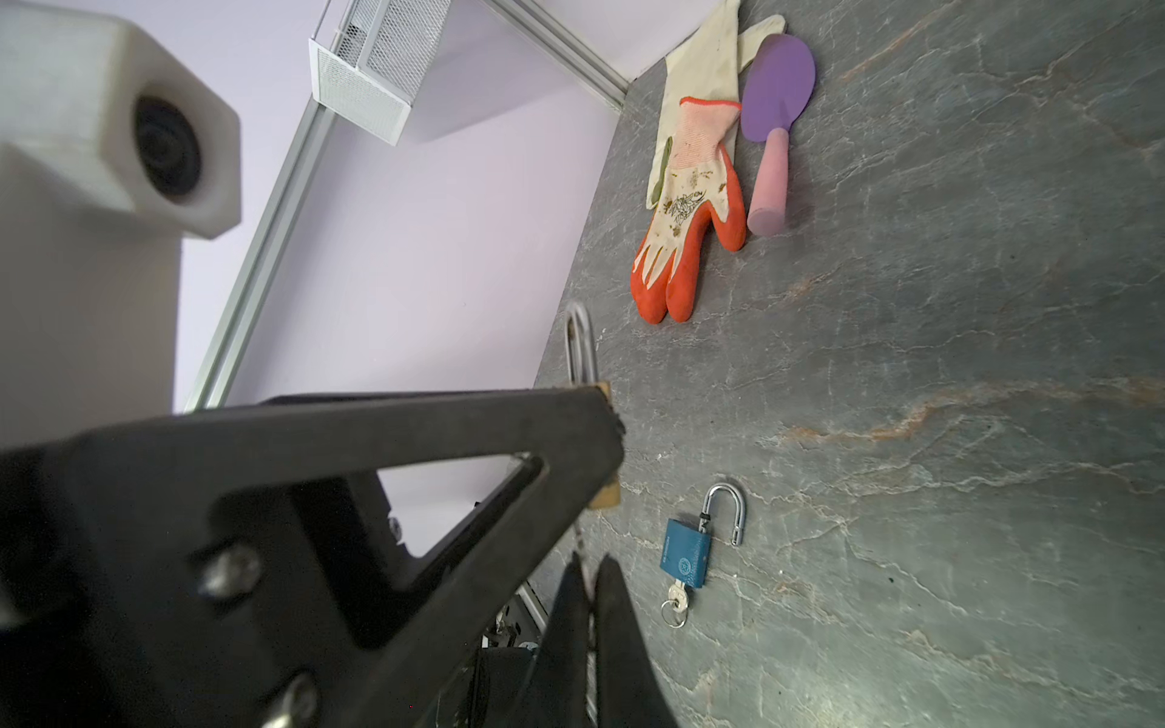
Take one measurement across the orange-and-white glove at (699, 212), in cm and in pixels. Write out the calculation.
Actual size ≈ 20.9 cm
Opposite edges: (670, 314), (732, 101)
Size in the image = √((732 - 670)² + (314 - 101)²) = 222 px
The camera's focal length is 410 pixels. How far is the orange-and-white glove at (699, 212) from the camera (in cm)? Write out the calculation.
Distance from the camera = focal length × actual size / size in the image = 410 × 20.9 / 222 = 38.6 cm
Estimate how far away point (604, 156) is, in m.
0.741
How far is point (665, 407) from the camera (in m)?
0.380
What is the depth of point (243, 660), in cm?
5.8
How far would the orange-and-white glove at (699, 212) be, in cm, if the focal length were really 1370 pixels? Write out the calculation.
Distance from the camera = focal length × actual size / size in the image = 1370 × 20.9 / 222 = 129.0 cm
